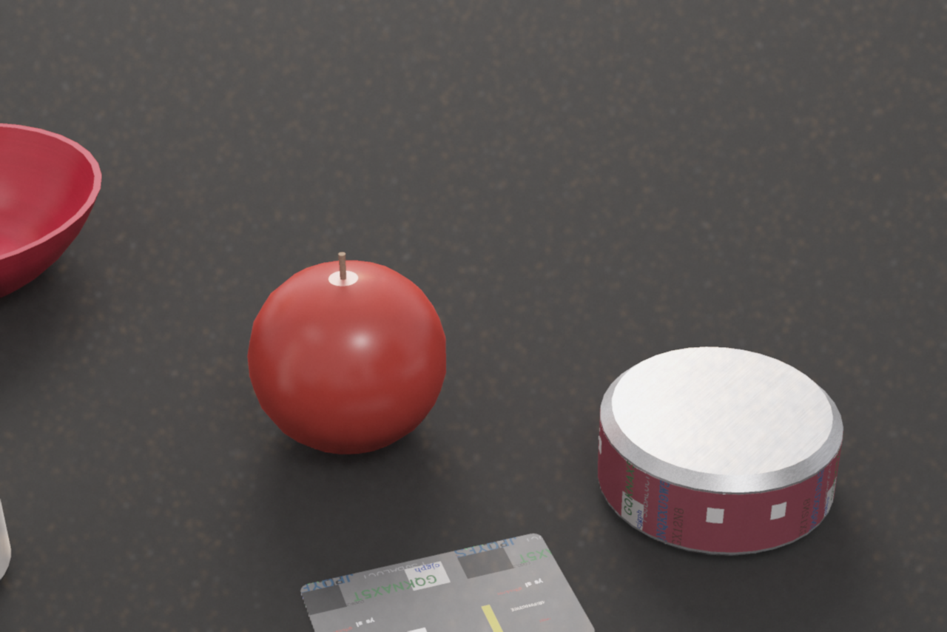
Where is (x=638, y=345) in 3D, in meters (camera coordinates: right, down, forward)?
(0.068, 0.012, 0.658)

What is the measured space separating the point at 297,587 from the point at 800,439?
0.584 feet

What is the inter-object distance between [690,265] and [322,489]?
8.66 inches

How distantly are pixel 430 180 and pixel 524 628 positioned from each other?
0.32m

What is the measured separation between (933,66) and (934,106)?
0.05 m

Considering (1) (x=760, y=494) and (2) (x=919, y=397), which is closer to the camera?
(1) (x=760, y=494)

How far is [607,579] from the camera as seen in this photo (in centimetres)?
53.7

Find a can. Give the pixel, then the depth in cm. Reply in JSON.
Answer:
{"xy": [718, 451], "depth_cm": 53.9}

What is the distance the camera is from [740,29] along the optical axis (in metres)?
0.94

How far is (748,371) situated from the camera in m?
0.58

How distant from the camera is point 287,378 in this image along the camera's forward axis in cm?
56.0

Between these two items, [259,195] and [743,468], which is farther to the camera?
[259,195]

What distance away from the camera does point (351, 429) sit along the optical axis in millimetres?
565

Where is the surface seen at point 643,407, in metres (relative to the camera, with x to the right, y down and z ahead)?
(0.060, 0.032, 0.561)

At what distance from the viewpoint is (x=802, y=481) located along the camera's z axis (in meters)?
0.53

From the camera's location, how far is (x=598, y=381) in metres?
0.64

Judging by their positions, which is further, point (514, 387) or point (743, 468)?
point (514, 387)

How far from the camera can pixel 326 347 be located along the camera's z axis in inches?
21.86
